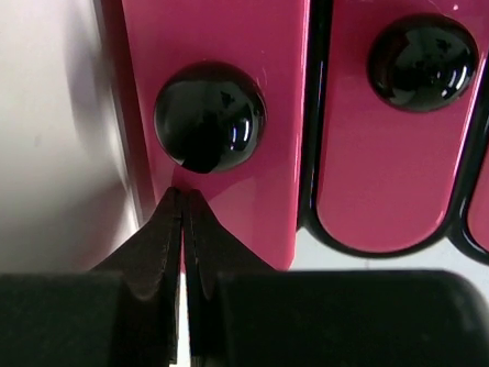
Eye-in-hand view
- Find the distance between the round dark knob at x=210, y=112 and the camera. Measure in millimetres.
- ~112 millimetres
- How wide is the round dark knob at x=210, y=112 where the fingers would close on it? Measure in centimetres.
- ~3.0 centimetres
